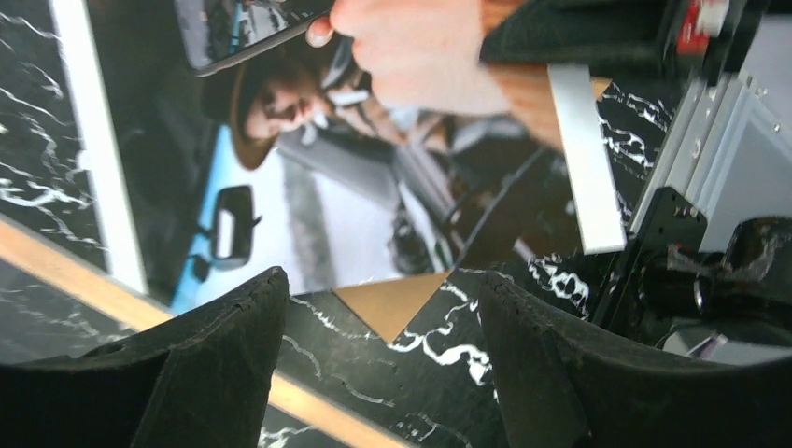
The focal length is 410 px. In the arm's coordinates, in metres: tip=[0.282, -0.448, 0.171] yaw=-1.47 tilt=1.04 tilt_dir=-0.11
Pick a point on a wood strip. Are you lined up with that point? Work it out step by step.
Wood strip: pixel (28, 252)
Where the gripper would land, going straight down: (315, 276)
Error right in the picture ≈ -0.164 m
Error up in the picture ≈ 0.014 m
Picture right, in the arm's axes = (cos(yaw), sin(yaw)) = (cos(-1.47), sin(-1.47)) = (0.101, -0.995)
Picture up, in the arm's axes = (-sin(yaw), cos(yaw)) = (0.995, 0.101)
Move = error right × picture right + error up × picture up = -0.164 × (0.101, -0.995) + 0.014 × (0.995, 0.101) = (-0.003, 0.165) m
Goal = tip + move = (0.282, -0.448) + (-0.003, 0.165) = (0.279, -0.283) m
Length of the move = √((-0.003)² + 0.165²) = 0.165 m
Lined up (within 0.02 m)? 0.165 ≥ 0.02, so no
